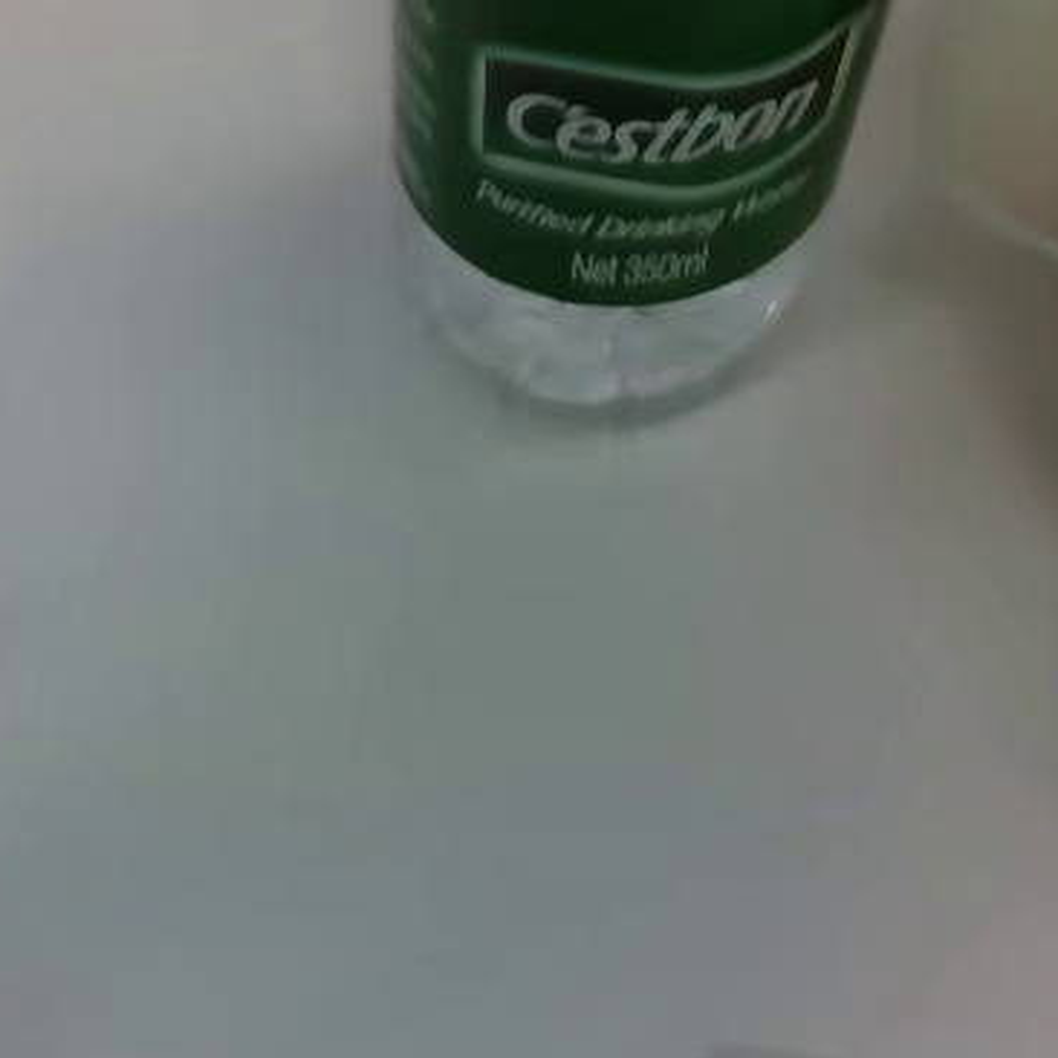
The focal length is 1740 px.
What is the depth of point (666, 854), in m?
0.222
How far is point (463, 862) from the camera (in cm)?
22.3
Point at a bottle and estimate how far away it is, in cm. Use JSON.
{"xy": [617, 166], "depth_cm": 20.1}
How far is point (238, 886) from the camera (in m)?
0.223
